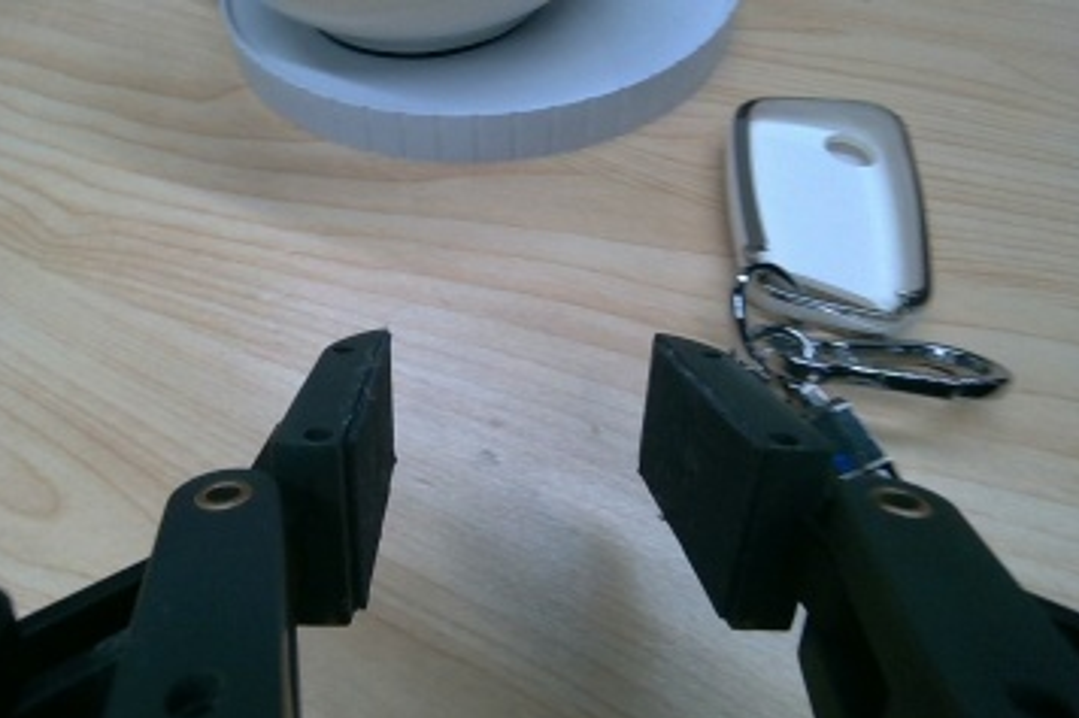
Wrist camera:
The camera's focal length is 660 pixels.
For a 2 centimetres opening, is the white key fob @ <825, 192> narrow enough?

No.

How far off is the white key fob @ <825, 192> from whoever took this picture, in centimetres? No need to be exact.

16

